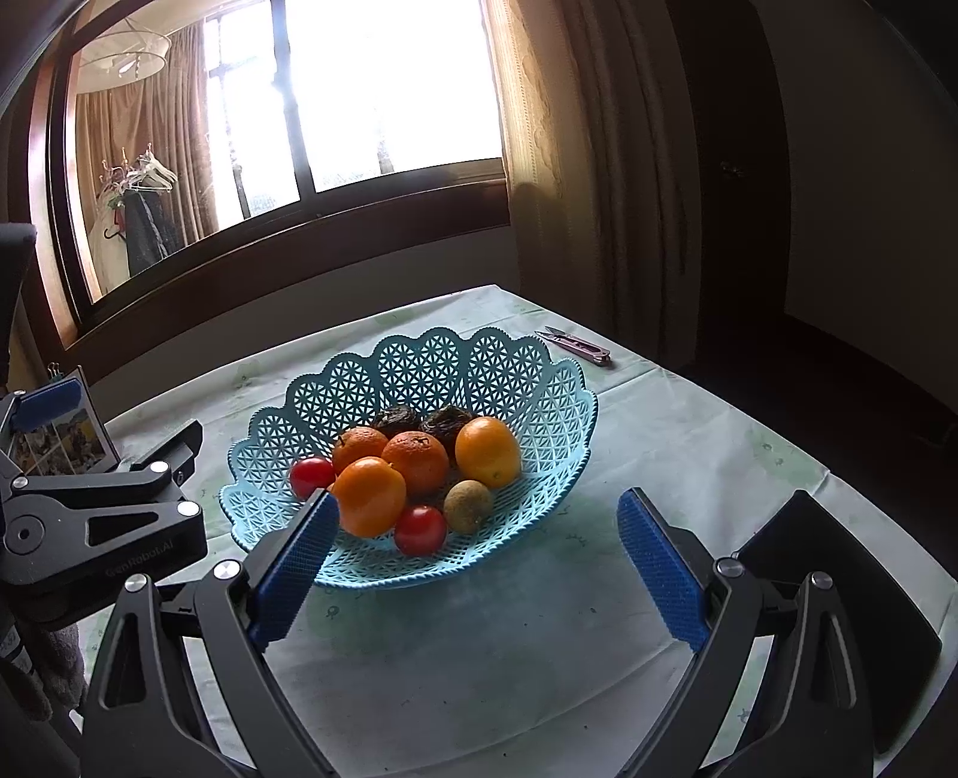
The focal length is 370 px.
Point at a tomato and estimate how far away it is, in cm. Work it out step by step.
Pixel: (420, 528)
Edges: (394, 530), (446, 530)
Size in the image = 446 − 394 = 52 px
Real size ≈ 2.5 cm
Distance from the camera = focal length × real size ÷ size in the image = 370 × 2.5 ÷ 52 = 17.8 cm
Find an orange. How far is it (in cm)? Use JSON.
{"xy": [367, 490], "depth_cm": 16.3}
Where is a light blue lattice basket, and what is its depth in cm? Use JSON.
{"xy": [490, 374], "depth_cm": 25.8}
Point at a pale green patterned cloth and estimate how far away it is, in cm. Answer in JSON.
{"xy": [540, 660], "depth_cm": 11.7}
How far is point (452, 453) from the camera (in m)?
0.215
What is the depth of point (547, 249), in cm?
78.1
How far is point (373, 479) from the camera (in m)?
0.165
